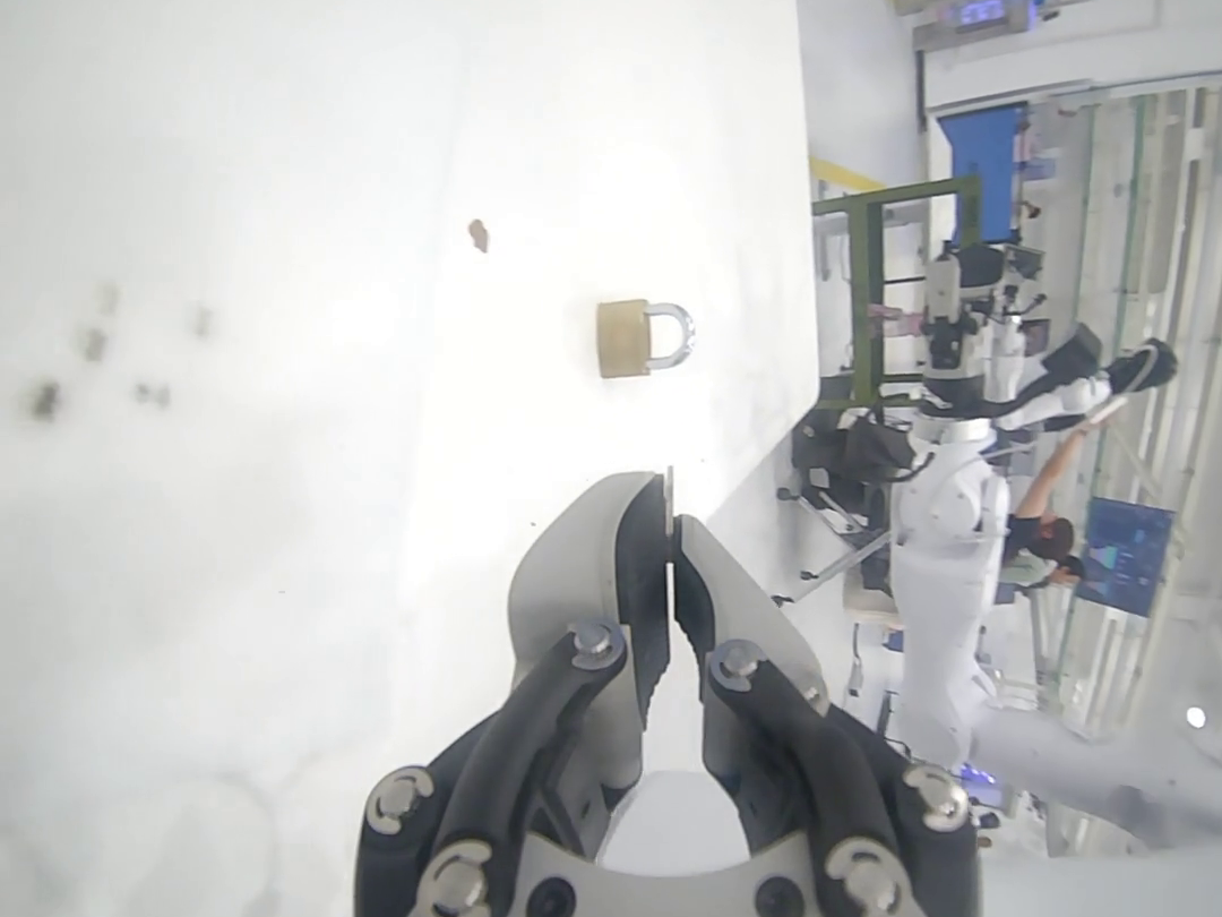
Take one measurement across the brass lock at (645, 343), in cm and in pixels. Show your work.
Physical span ≈ 4.3 cm
Endpoints: (643, 300), (648, 374)
Span in pixels = √((648 − 643)² + (374 − 300)²) = 74 px
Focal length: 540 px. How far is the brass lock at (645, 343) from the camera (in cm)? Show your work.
Distance = focal length × physical span / span in pixels = 540 × 4.3 / 74 = 31.4 cm
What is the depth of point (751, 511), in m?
2.226
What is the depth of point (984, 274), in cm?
44.9
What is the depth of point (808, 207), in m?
0.659
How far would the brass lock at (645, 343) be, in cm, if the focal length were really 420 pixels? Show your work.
Distance = focal length × physical span / span in pixels = 420 × 4.3 / 74 = 24.4 cm
